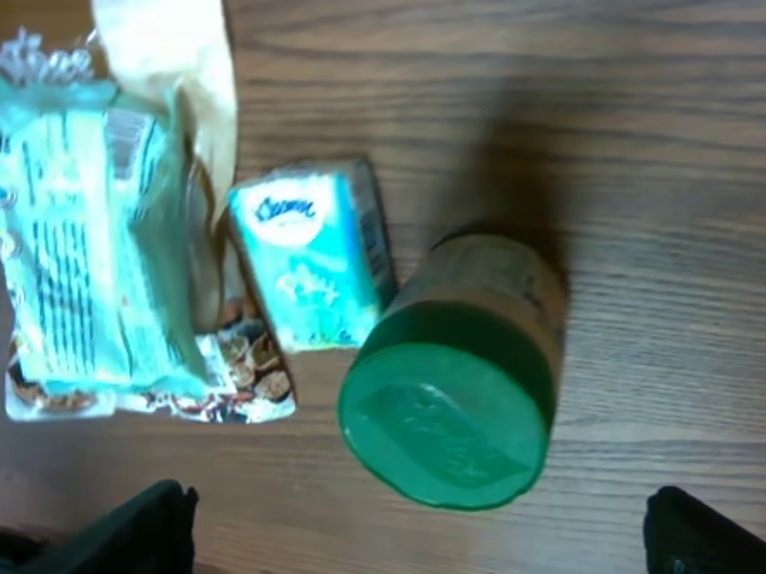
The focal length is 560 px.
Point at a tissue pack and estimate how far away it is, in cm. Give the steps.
Location: (309, 250)
Endpoints: (297, 166), (334, 348)
Span in the image = sqrt((334 - 297)^2 + (348 - 166)^2) = 186 px
Actual span ≈ 7.6 cm
Depth = focal length * actual span / span in the image = 560 * 7.6 / 186 = 22.9 cm
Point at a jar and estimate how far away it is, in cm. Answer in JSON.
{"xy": [447, 414], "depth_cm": 16.4}
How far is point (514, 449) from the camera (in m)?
0.163
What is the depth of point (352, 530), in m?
0.340
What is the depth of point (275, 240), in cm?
22.0
